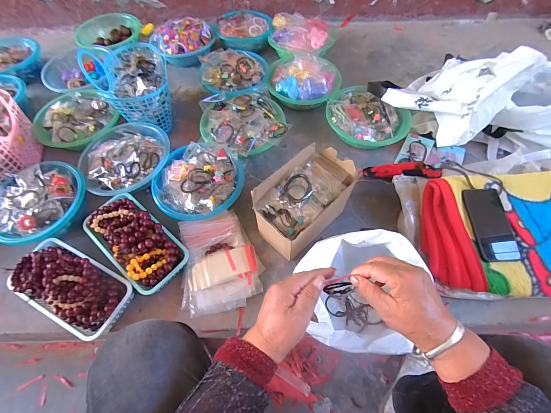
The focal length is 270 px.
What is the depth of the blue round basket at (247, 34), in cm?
103.3
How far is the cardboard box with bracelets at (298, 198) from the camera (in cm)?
61.6
